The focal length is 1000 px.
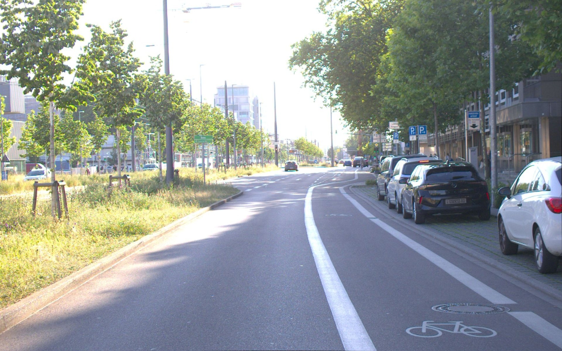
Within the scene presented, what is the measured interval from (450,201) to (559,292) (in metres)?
11.6

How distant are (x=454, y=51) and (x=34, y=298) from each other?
71.7 ft

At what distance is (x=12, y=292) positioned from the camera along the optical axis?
11.2 metres

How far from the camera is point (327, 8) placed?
75.4 meters

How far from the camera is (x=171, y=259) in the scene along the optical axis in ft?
53.3

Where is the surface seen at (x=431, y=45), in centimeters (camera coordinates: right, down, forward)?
(496, -408, 3258)

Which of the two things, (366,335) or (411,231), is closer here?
(366,335)

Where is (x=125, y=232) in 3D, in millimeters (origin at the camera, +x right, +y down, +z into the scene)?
(-3030, 1182, 19744)

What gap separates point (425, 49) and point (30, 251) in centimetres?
2017

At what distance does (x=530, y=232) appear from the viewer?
45.4ft

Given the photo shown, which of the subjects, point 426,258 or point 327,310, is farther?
point 426,258

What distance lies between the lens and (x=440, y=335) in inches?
354

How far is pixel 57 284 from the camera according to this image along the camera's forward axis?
12195 mm

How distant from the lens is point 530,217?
1375 centimetres

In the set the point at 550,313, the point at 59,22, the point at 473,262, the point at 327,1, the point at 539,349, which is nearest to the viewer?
the point at 539,349

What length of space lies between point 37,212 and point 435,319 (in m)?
16.7

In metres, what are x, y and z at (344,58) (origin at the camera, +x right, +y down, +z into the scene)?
(4.85, -8.45, 74.98)

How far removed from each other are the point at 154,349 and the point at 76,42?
45.6 ft

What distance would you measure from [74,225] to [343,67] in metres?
54.1

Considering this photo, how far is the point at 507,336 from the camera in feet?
29.3

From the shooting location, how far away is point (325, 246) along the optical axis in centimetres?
1856

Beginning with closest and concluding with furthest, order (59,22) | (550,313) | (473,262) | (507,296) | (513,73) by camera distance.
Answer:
(550,313) < (507,296) < (473,262) < (59,22) < (513,73)
